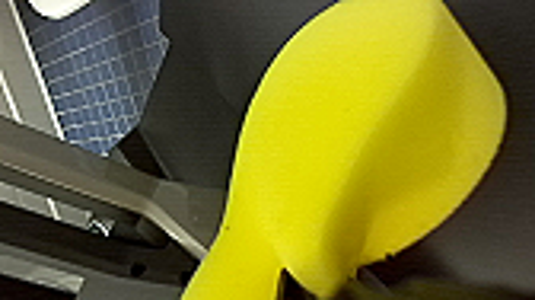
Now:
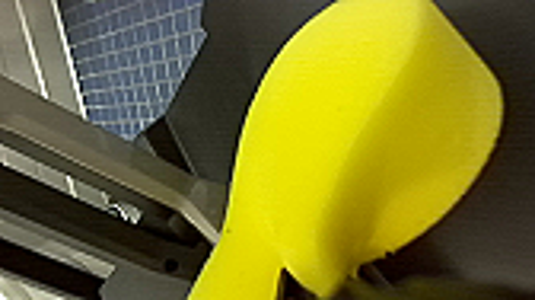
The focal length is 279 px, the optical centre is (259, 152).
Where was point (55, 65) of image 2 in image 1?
[26, 87]
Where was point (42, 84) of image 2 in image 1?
[14, 108]
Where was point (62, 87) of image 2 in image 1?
[34, 109]
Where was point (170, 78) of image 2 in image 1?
[145, 90]
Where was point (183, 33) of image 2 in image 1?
[152, 42]
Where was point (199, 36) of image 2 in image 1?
[165, 45]
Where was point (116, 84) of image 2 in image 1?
[90, 101]
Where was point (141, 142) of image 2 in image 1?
[116, 155]
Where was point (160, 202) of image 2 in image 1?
[127, 211]
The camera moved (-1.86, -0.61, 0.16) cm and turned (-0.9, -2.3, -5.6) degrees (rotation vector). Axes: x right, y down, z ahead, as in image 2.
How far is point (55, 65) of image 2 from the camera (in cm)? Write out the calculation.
Match in image 1: (26, 87)
Lens distortion: small
With the camera's turn undone = (26, 87) rotated by (0.9, 2.3, 5.6) degrees = (51, 63)
Shift in x = 51 − 55 = -4 px, too small to triangulate
Estimated depth ≈ 95.3 cm
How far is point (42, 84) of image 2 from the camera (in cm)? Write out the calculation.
Match in image 1: (14, 108)
Lens distortion: small
With the camera's turn undone = (14, 108) rotated by (0.9, 2.3, 5.6) degrees = (38, 83)
Shift in x = 38 − 42 = -4 px, too small to triangulate
Estimated depth ≈ 93.1 cm
